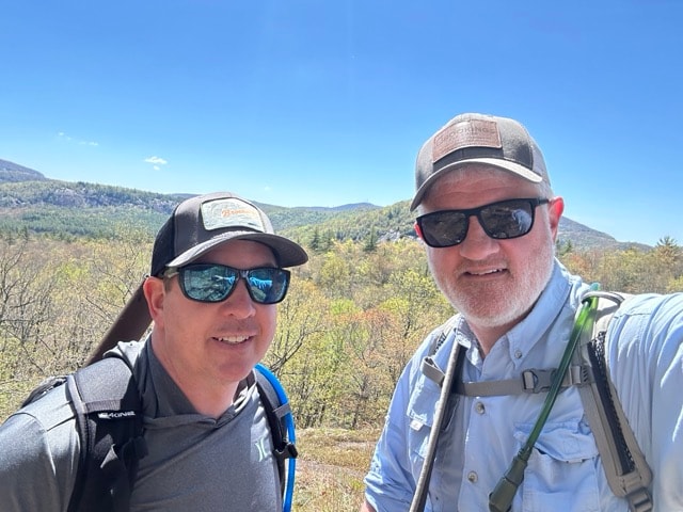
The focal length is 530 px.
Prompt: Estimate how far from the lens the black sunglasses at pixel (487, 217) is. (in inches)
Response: 22.8 inches

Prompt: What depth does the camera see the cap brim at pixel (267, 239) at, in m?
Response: 0.613 meters

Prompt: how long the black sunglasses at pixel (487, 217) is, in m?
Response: 0.146 meters

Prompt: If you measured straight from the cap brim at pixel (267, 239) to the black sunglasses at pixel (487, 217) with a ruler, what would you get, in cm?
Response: 25.0 centimeters

